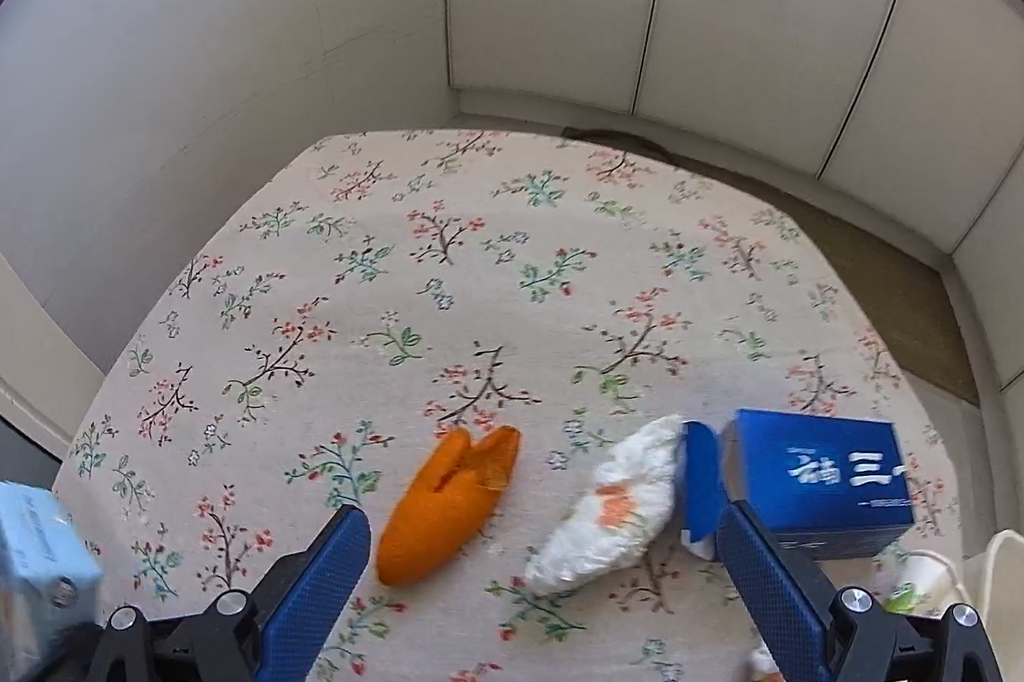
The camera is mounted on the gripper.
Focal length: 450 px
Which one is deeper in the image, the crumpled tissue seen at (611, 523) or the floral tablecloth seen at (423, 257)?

the floral tablecloth

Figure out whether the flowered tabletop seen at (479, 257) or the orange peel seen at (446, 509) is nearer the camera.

the orange peel

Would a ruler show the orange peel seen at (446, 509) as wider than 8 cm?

no

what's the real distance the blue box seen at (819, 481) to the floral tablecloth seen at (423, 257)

24.2 cm

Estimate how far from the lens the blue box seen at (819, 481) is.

16.2 cm

